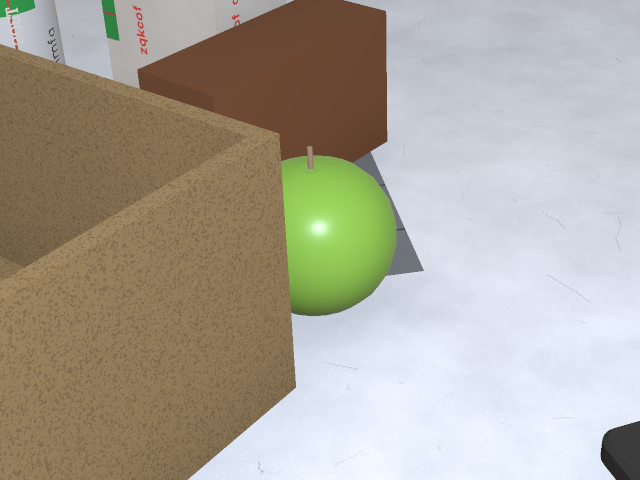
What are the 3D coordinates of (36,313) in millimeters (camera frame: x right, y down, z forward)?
(-86, 22, 335)

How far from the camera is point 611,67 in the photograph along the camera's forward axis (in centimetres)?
73.5

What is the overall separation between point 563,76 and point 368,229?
30.3cm

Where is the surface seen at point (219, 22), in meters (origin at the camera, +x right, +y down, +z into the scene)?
(-0.055, -0.119, 0.606)

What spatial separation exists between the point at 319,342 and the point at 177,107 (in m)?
0.13

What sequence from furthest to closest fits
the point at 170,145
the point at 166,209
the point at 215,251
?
the point at 170,145, the point at 215,251, the point at 166,209

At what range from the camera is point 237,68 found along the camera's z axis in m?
0.56

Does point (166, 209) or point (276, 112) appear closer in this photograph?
point (166, 209)

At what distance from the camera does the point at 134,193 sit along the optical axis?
1.525 feet

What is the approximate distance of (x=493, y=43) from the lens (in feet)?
2.55

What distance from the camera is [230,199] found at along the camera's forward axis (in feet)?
1.29

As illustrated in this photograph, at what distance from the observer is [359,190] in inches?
18.97

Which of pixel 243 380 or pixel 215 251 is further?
pixel 243 380

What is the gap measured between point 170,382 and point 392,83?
1.237 feet

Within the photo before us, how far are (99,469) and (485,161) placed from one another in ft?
1.07

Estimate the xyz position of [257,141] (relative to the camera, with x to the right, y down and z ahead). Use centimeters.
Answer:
(-2.3, -3.6, 40.1)

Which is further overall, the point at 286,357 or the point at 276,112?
the point at 276,112

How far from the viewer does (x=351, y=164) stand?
50.0 centimetres

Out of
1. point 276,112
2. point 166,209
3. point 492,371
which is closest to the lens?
point 166,209

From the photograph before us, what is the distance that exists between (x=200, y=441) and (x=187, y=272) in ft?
0.25

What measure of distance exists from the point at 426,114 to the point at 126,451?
359mm

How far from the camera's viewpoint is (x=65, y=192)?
497 mm

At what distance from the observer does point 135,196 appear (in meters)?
0.47
